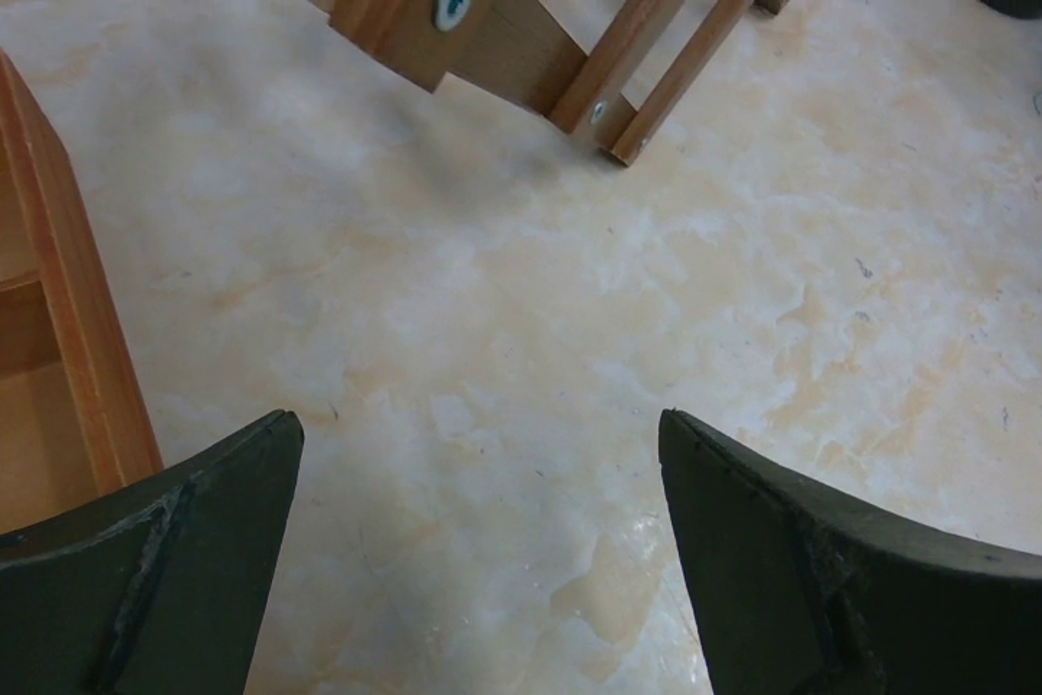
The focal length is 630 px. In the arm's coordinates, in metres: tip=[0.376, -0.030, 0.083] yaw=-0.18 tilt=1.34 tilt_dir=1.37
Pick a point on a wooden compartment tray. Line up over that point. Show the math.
Wooden compartment tray: at (3, 426)
Spot straight below the gripper: (455, 497)
Offset right in the image ≈ -0.144 m
Offset up in the image ≈ 0.015 m
Image right, in the arm's axes = (cos(yaw), sin(yaw)) = (cos(-0.18), sin(-0.18)) = (0.984, -0.179)
Image up, in the arm's axes = (-sin(yaw), cos(yaw)) = (0.179, 0.984)
Move = offset right × image right + offset up × image up = -0.144 × (0.984, -0.179) + 0.015 × (0.179, 0.984) = (-0.139, 0.041) m
Target = tip + move = (0.376, -0.030) + (-0.139, 0.041) = (0.237, 0.011) m
Length of the move = √((-0.139)² + 0.041²) = 0.145 m
Lined up before moving (within 0.02 m)? 0.145 ≥ 0.02, so no
